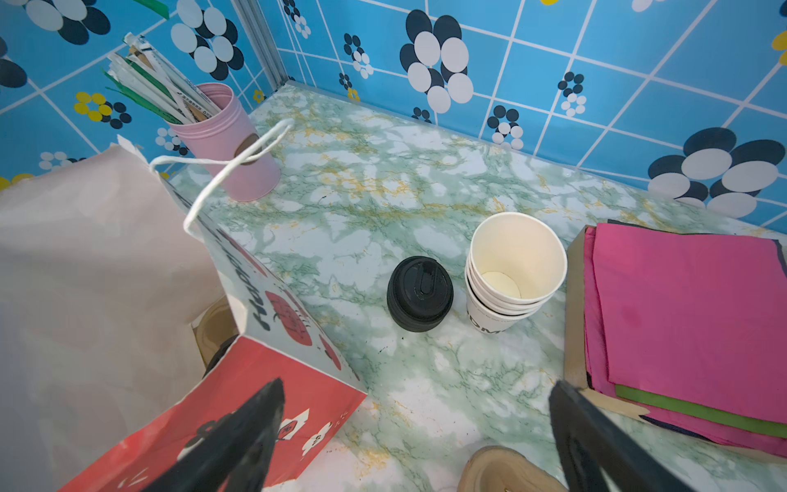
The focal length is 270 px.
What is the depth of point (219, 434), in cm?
6.5
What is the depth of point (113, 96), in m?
0.507
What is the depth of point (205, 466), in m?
0.059
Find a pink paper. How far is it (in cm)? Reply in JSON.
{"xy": [722, 434], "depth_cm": 27.8}
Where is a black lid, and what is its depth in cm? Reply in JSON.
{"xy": [419, 296], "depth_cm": 35.1}
